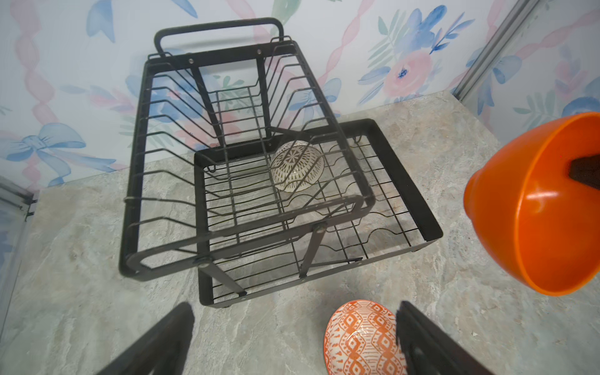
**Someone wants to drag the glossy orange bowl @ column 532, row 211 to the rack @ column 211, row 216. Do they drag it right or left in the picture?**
Left.

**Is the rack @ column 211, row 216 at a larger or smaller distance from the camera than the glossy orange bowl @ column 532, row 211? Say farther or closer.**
Farther.

